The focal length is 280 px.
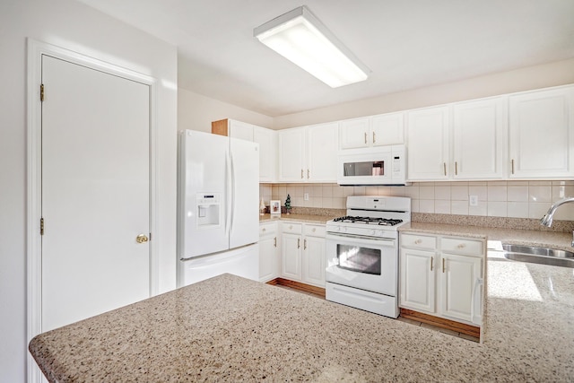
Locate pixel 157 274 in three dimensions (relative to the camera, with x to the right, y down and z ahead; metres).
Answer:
(-0.98, 0.63, 2.10)

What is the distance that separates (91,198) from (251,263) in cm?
167

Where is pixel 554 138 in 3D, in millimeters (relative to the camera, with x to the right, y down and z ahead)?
(2263, -447, 2348)

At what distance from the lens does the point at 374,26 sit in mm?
1952

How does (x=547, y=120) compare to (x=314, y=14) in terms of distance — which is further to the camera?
(x=547, y=120)

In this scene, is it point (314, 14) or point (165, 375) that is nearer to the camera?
point (165, 375)

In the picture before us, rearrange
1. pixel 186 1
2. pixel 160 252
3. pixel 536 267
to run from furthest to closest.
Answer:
1. pixel 160 252
2. pixel 186 1
3. pixel 536 267

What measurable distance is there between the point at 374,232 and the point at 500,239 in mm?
1028

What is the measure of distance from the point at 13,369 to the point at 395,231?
114 inches

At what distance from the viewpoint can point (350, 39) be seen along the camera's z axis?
2131 millimetres

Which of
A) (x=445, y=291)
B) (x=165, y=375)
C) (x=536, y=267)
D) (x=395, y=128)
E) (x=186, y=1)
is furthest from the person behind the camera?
(x=395, y=128)

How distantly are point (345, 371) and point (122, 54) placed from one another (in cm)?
224

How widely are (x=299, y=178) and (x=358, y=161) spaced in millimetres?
889

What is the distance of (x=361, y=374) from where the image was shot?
55 centimetres

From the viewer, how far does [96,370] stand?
1.90ft

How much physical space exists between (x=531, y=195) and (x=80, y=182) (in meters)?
3.74

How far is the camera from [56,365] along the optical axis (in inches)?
23.8

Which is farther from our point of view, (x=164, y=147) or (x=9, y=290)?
(x=164, y=147)

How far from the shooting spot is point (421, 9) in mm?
1764

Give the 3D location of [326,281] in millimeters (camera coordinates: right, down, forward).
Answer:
(459, 1031, 3191)

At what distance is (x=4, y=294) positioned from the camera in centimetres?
145

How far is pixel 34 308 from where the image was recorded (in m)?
1.54

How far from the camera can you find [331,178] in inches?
139
